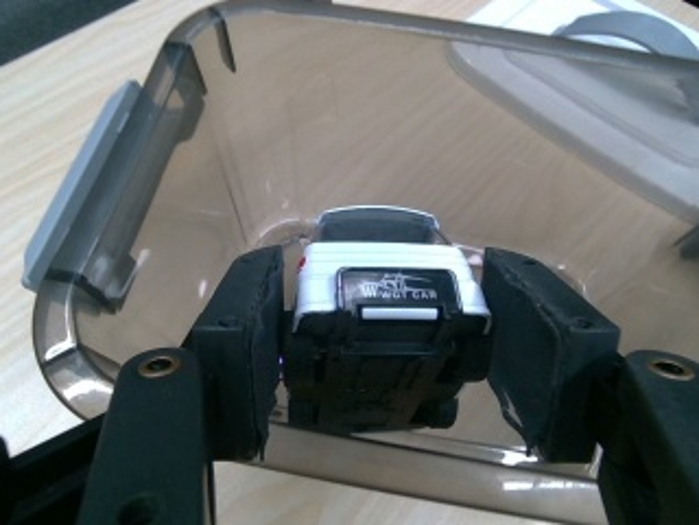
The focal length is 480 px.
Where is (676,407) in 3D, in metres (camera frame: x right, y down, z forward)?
(0.042, 0.019, 0.061)

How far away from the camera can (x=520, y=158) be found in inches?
12.81

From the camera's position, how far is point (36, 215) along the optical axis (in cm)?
28.0

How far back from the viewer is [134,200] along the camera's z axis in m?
0.152

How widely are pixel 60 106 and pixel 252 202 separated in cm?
17.8

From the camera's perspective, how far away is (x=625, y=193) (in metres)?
0.318

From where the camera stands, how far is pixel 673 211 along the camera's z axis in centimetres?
31.1

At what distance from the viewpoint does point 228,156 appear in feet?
0.710

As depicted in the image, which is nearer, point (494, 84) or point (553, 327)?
point (553, 327)

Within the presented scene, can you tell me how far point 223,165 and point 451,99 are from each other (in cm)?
10.5

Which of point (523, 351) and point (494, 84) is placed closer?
point (523, 351)

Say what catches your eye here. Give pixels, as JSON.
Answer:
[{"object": "small white toy car", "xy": [387, 287]}]

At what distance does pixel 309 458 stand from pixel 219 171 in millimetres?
157

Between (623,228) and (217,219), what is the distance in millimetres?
251

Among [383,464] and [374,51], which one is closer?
[383,464]

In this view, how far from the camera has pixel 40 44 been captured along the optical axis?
1228 millimetres

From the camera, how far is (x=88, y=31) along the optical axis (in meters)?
0.360

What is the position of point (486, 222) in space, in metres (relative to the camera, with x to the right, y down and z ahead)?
(0.086, -0.025, 0.299)
